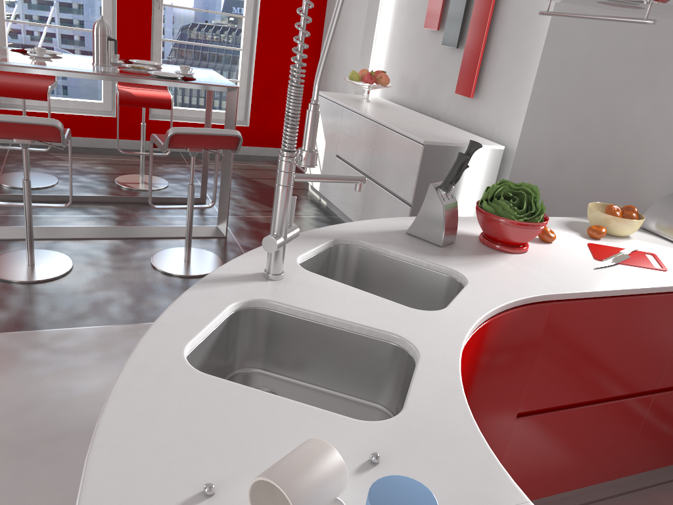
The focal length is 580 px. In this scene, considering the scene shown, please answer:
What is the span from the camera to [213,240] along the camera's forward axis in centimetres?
388

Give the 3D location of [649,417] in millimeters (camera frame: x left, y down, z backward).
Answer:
(-1088, 574, -2025)

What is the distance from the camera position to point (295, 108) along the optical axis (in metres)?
1.25

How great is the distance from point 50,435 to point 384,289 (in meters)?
1.28

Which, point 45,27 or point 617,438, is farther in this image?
point 45,27

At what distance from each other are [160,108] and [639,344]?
3.72m

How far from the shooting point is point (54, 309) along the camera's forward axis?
2789mm

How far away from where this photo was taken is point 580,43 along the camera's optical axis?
9.80ft

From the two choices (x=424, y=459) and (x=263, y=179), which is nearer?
(x=424, y=459)

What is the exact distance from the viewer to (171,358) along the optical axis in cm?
104

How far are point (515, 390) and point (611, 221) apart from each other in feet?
2.74

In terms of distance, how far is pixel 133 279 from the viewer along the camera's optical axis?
319 cm

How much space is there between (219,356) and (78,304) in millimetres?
1912

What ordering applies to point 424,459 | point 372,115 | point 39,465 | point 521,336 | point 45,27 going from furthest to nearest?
point 45,27 > point 372,115 > point 39,465 > point 521,336 > point 424,459

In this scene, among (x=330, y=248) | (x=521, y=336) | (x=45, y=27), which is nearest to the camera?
(x=521, y=336)

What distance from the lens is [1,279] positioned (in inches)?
117

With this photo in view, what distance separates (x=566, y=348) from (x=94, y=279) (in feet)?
7.99

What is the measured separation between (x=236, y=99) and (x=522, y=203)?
2.26 m

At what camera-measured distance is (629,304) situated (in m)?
1.72

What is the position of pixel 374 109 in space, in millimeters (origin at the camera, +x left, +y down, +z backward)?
(-287, -1084, -4419)

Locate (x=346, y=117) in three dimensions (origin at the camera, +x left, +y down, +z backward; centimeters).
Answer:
(-7, -103, -444)

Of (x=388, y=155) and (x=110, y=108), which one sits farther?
(x=110, y=108)

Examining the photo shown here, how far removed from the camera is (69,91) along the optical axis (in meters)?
5.42
